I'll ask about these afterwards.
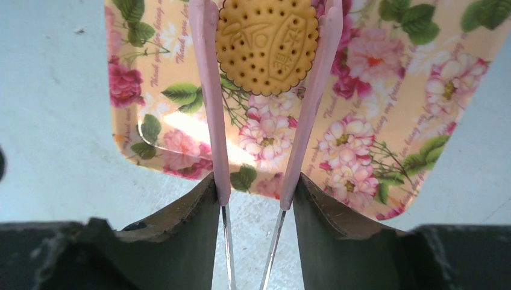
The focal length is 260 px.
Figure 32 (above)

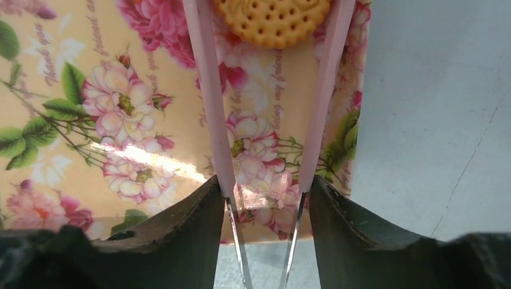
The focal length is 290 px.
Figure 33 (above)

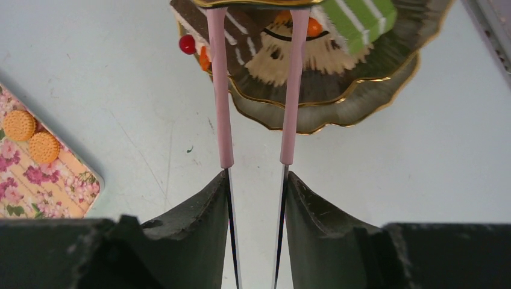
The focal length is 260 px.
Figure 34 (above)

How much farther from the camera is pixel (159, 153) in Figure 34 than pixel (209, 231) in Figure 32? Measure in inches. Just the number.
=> 10.2
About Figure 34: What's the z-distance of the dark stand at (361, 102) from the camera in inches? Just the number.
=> 10.9
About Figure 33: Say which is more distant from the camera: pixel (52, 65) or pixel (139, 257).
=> pixel (52, 65)
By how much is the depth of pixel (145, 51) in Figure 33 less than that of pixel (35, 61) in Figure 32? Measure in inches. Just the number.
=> 2.1
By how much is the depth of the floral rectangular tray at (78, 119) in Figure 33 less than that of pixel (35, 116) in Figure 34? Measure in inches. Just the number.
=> 9.9
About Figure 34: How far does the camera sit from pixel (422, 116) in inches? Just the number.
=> 11.6
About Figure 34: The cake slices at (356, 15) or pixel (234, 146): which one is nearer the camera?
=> cake slices at (356, 15)
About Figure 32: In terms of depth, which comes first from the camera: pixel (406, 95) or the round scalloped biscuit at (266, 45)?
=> round scalloped biscuit at (266, 45)
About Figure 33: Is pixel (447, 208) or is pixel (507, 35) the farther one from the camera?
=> pixel (447, 208)
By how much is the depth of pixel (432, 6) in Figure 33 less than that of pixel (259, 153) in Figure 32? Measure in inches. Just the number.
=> 2.4
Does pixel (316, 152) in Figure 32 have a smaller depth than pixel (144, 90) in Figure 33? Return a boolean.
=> False
